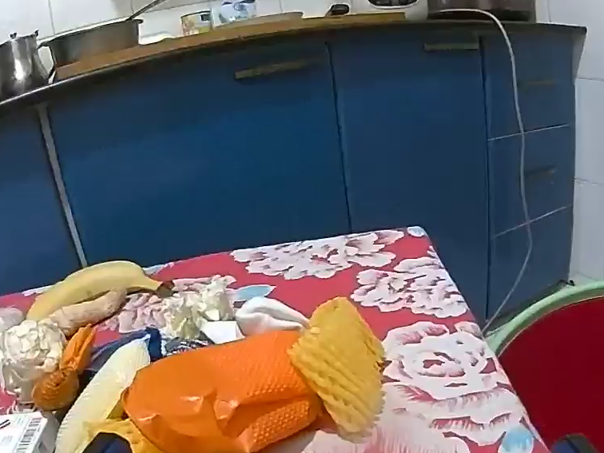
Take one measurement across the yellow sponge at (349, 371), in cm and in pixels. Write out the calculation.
Real size ≈ 6.8 cm
Opposite edges: (310, 316), (379, 413)
Size in the image = √((379 - 310)² + (413 - 316)²) = 119 px
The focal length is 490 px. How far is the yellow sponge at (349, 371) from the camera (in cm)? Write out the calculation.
Distance from the camera = focal length × real size / size in the image = 490 × 6.8 / 119 = 28.0 cm
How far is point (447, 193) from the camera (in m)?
1.015
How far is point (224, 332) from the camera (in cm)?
33.7
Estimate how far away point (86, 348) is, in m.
0.305
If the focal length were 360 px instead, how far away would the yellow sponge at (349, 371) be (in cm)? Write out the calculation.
Distance from the camera = focal length × real size / size in the image = 360 × 6.8 / 119 = 20.6 cm
